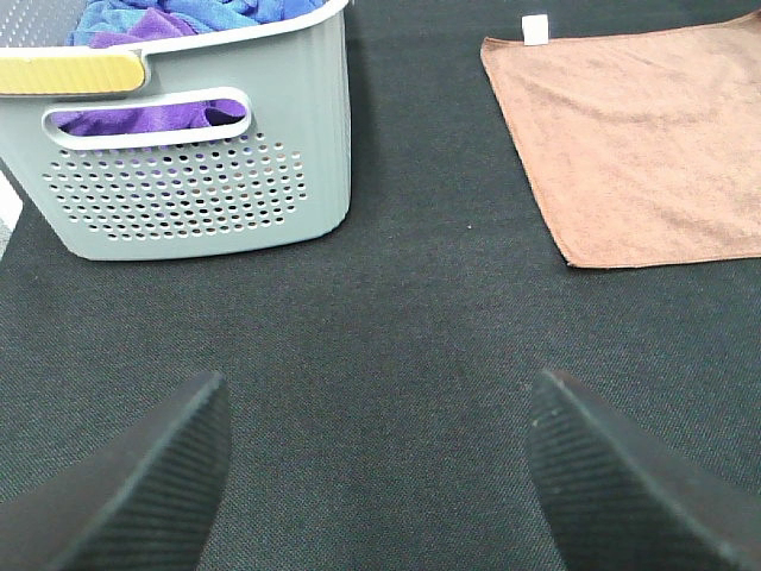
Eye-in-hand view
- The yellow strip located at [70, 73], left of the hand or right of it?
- Left.
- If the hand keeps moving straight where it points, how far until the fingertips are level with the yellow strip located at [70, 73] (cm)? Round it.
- 24 cm.
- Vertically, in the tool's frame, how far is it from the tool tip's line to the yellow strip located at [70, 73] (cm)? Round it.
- Up by 5 cm.
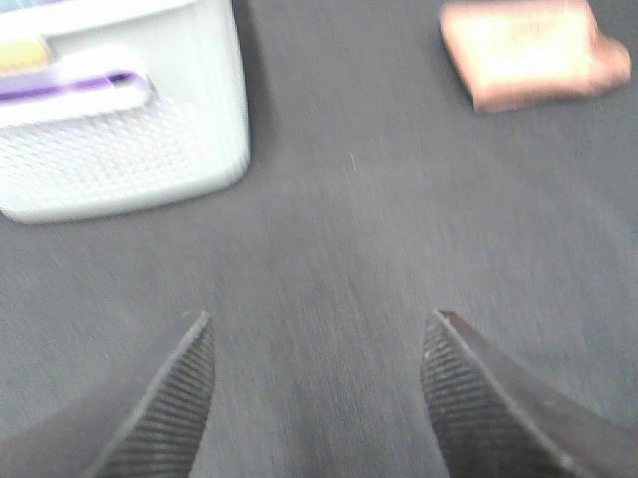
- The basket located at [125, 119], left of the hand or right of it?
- Left.
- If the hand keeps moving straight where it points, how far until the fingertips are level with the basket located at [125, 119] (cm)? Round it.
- 27 cm.
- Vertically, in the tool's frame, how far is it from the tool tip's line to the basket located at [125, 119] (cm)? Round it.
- Up by 1 cm.
